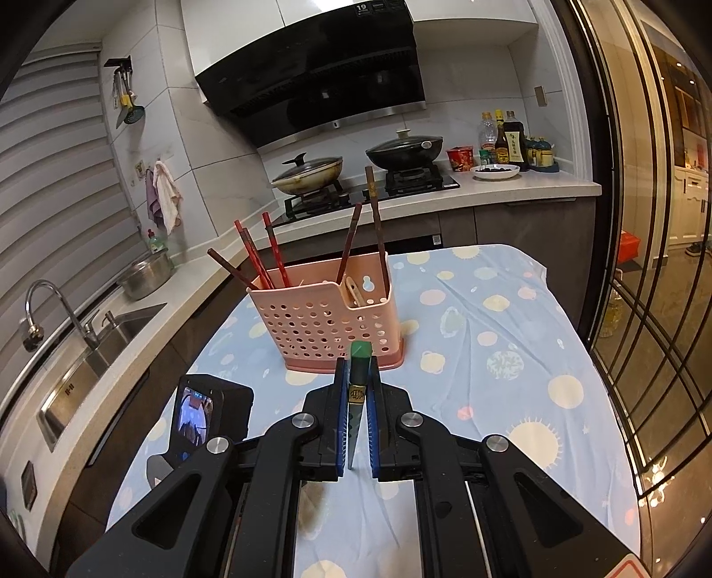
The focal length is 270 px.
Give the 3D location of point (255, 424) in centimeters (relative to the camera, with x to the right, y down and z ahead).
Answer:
(-14.1, 17.2, 33.3)

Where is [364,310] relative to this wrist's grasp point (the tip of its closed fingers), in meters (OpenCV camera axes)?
(0.006, -0.024, 0.193)

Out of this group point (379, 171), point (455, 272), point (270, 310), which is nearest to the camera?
point (270, 310)

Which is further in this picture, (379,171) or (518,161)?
(379,171)

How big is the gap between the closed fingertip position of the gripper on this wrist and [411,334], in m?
0.296

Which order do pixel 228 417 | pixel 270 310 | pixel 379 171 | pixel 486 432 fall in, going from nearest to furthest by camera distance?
pixel 228 417, pixel 486 432, pixel 270 310, pixel 379 171

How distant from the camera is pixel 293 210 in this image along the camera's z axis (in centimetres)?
112.0

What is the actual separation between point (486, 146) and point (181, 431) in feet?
4.589

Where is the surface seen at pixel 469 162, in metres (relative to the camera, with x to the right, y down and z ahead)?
(0.504, -0.618, 1.067)

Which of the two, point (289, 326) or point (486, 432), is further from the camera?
point (289, 326)

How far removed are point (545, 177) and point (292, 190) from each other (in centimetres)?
101.0

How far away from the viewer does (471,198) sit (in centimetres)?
77.0

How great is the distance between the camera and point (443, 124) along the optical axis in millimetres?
1117

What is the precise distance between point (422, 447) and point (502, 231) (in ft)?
3.040

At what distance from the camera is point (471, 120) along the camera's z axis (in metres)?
1.075

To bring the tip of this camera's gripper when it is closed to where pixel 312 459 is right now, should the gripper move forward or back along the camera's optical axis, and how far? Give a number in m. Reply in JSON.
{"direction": "back", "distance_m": 0.064}

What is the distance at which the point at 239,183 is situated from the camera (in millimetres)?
1135

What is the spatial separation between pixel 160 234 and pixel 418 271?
1.118m

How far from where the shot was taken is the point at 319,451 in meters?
0.068

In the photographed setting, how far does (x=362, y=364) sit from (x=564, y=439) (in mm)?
267

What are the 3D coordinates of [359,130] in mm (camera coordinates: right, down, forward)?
(7, -843, 1193)

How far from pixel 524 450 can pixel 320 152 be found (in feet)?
4.779

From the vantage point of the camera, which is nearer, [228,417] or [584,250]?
[228,417]

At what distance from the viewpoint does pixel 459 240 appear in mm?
868

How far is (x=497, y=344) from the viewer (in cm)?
34.5

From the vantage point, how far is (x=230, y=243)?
3.405 feet

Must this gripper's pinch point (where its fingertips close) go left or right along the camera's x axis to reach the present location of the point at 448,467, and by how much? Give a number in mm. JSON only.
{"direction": "right", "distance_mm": 21}
